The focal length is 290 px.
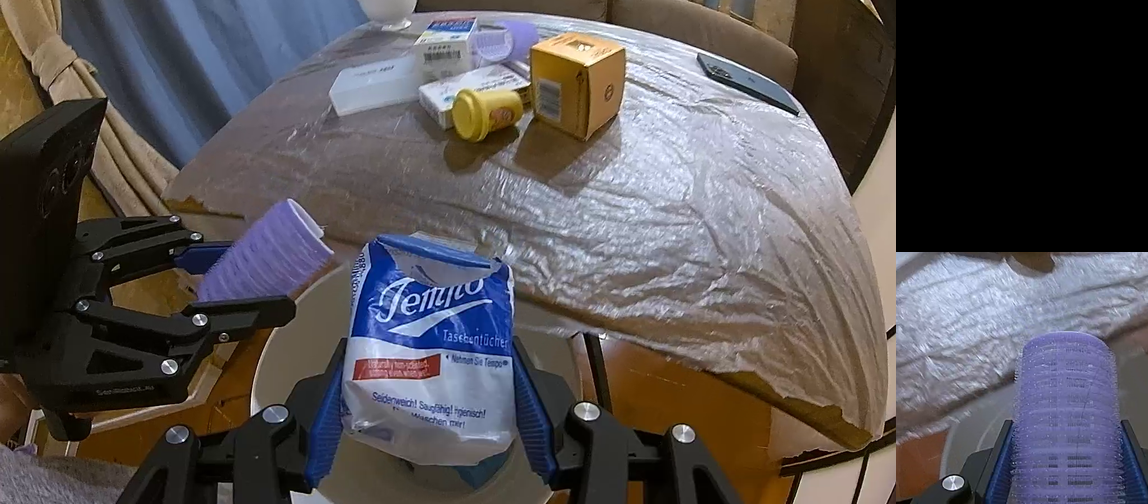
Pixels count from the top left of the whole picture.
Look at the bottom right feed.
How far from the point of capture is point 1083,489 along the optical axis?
8.2 cm

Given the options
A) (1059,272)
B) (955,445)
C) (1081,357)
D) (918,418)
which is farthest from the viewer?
(955,445)

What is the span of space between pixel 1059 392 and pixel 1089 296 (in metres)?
0.098

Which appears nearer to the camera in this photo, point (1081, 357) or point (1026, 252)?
point (1081, 357)

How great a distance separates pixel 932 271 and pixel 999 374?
99mm

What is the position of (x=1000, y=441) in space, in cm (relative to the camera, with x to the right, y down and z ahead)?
(-0.8, 2.2, 9.8)

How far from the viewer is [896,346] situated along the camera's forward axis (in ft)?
0.498

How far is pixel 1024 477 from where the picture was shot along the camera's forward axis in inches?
3.51

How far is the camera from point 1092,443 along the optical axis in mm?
89

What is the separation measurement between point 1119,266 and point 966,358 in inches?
4.94

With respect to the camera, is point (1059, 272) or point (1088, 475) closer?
point (1088, 475)

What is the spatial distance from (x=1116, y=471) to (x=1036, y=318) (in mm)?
100

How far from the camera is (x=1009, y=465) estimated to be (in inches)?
3.77

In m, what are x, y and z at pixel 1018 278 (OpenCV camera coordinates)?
(-0.003, -0.064, 0.179)

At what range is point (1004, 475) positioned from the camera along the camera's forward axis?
0.090 meters

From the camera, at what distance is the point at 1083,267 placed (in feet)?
0.606

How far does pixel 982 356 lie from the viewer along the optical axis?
0.484ft
